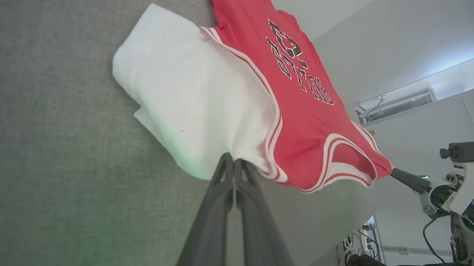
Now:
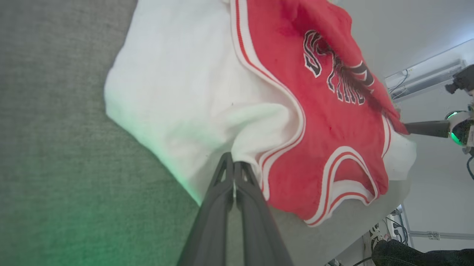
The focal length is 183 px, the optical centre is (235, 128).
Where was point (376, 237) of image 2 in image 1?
[349, 251]
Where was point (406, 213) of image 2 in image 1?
[378, 229]
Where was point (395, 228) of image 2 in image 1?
[368, 243]
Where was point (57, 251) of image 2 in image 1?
out of view
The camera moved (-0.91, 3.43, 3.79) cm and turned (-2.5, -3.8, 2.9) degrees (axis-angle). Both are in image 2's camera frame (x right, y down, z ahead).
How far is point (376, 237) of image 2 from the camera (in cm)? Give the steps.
Same point in image 1: (349, 251)
Lens distortion: too large to triangulate
Depth by eye ≈ 88.3 cm
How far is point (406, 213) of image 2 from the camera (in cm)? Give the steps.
Same point in image 1: (378, 229)
Lens distortion: too large to triangulate
Depth by eye ≈ 112.5 cm
